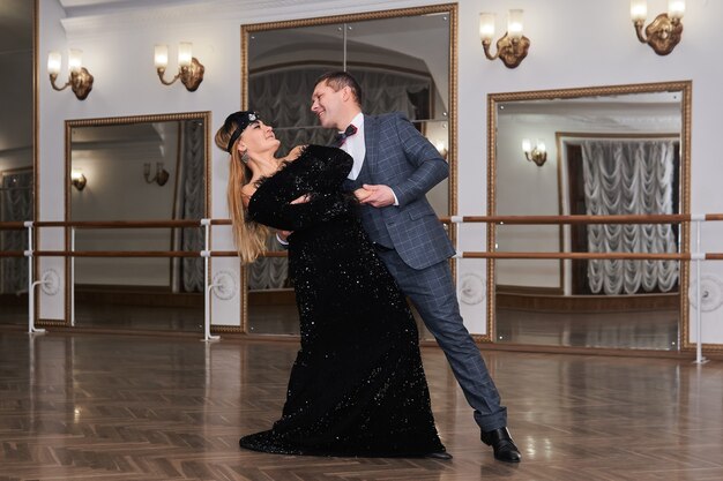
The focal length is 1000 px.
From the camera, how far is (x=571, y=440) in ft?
13.2

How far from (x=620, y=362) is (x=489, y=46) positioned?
263 centimetres

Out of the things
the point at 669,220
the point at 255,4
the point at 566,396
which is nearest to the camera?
the point at 566,396

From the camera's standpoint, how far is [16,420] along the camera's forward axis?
4.53 metres

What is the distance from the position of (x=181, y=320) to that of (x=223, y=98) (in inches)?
79.1

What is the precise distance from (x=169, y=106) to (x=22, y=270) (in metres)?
2.26

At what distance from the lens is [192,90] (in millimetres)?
8898

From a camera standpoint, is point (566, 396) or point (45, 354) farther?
point (45, 354)

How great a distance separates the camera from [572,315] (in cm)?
762

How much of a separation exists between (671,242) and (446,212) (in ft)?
5.73

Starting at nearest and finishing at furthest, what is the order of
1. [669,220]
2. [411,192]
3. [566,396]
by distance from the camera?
[411,192] → [566,396] → [669,220]

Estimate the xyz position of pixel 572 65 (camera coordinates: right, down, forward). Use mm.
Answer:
(1593, -1327, 7543)

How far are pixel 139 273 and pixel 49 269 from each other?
1025 millimetres

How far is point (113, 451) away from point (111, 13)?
6.38 meters

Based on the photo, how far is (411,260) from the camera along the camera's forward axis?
359cm

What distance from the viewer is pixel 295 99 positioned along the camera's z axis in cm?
855

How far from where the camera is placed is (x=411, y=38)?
26.5 feet

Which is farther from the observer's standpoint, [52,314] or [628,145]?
[52,314]

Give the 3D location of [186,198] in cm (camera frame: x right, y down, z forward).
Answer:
(-157, -37, 895)

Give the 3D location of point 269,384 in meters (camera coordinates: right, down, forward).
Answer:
(-0.53, 0.83, 5.75)

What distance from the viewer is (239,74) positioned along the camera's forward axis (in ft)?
28.7

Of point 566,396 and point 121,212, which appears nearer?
point 566,396

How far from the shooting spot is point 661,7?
717 cm
